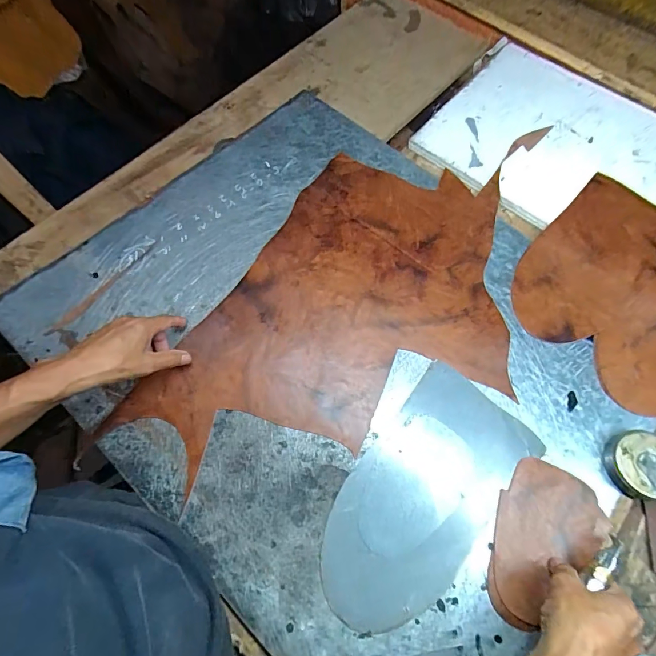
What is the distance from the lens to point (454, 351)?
532 millimetres

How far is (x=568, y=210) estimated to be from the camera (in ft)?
1.985

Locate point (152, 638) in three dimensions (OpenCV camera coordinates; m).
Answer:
(-0.125, 0.222, 0.281)

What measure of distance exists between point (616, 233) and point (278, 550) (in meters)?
0.641

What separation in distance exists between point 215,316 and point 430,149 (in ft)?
1.482

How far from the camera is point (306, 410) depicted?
497 mm

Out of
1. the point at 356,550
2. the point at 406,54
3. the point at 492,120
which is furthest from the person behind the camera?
the point at 406,54

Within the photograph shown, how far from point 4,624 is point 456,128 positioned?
2.584ft

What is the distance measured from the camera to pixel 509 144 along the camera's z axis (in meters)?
0.658

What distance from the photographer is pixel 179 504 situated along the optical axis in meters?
0.447

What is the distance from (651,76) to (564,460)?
2.206 ft

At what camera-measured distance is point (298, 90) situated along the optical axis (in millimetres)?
723

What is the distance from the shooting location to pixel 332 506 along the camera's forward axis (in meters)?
0.451

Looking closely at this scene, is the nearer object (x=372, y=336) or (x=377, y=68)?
(x=372, y=336)

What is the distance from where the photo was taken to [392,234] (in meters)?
0.603

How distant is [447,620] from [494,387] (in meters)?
0.269

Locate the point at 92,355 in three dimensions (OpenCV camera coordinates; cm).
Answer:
(-24.1, 2.8, 40.2)

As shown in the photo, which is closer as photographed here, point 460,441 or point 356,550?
point 356,550

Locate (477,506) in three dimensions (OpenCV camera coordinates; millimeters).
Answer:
(174, 207, 457)

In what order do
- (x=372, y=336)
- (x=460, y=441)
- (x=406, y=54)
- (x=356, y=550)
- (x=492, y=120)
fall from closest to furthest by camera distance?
(x=356, y=550)
(x=460, y=441)
(x=372, y=336)
(x=492, y=120)
(x=406, y=54)

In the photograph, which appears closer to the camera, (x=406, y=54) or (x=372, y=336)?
(x=372, y=336)

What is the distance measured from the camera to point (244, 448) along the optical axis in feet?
1.565

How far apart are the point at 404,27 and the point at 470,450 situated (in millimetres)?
814
